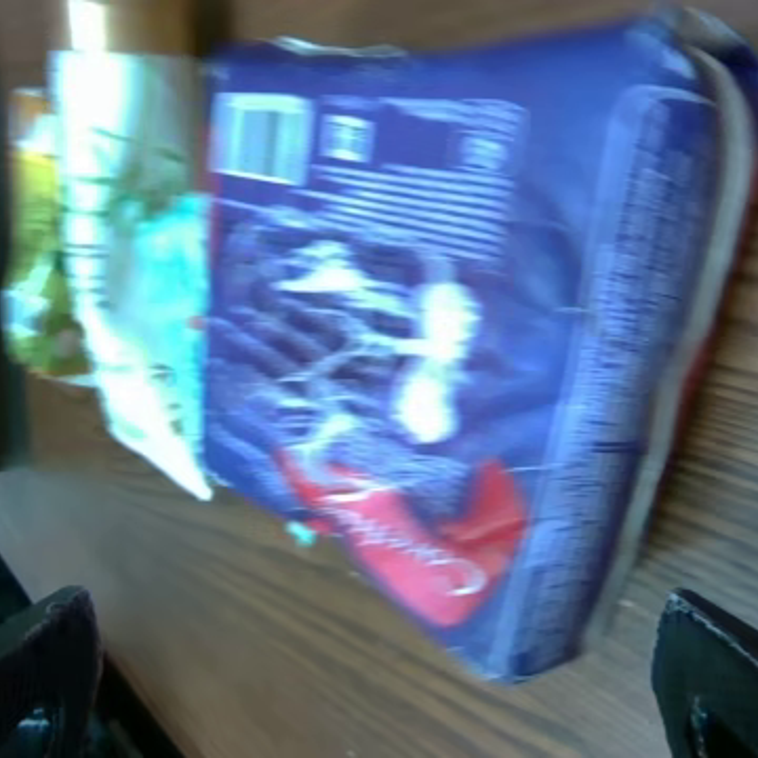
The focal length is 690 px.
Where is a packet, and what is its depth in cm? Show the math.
Position in the image: (485, 198)
Edge pixels: (486, 676), (496, 47)
Size in pixels = sqrt((496 - 486)**2 + (676 - 47)**2) = 629 px
True size ~ 11.8 cm
Distance = focal length * true size / size in pixels = 690 * 11.8 / 629 = 12.9 cm
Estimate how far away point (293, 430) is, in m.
0.15
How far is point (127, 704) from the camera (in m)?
0.45
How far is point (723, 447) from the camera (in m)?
0.15
